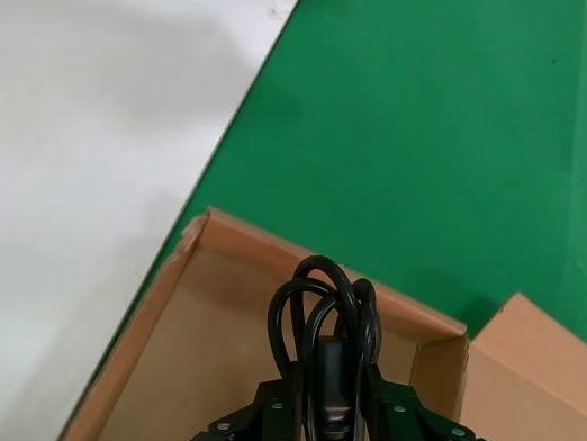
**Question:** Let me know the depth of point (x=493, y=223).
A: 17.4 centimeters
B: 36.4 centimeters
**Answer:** B

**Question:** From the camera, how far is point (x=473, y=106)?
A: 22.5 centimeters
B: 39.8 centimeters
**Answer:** B

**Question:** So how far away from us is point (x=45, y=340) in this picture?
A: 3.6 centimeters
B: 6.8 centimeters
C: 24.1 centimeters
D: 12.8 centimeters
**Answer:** C

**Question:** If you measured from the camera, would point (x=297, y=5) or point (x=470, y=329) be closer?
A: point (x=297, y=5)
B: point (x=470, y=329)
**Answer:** B

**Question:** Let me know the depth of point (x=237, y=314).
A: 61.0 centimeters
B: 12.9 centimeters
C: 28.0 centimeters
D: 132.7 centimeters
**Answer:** C

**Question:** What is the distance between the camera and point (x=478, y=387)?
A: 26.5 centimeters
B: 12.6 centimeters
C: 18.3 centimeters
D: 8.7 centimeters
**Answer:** A

